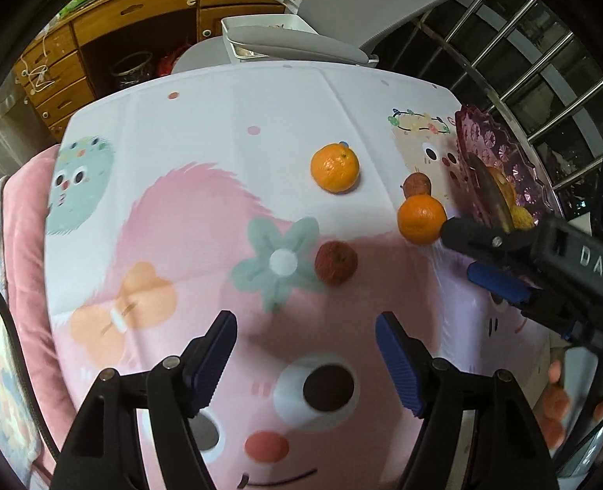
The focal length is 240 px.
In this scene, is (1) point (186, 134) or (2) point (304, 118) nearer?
(1) point (186, 134)

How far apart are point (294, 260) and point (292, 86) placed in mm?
208

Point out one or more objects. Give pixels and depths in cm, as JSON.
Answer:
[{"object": "grey office chair", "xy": [297, 47], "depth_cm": 25.7}, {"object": "brownish fruit", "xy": [417, 185], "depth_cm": 20.6}, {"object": "table", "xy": [227, 118], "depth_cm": 20.9}, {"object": "cartoon tablecloth", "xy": [180, 231], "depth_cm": 16.9}, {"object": "dark red fruit", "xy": [336, 262], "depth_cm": 16.7}]

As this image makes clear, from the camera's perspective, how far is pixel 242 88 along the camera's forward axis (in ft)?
0.74

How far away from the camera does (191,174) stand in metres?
0.18

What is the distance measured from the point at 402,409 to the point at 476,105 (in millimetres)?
653

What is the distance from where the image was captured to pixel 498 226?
16.0 cm

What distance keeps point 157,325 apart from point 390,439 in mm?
219

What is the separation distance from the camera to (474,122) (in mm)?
235

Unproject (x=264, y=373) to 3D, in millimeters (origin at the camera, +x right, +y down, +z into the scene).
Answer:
(-27, 92, 154)

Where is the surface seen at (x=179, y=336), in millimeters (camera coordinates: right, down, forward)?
(-88, 65, 148)

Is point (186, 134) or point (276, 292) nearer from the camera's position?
point (276, 292)

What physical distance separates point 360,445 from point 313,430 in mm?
50

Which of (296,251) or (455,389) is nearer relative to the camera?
(455,389)

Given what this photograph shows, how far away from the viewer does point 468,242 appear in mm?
107

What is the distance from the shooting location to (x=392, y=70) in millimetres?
616

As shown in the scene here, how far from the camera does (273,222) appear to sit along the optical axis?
0.616 ft

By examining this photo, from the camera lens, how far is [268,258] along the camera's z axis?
7.04 inches
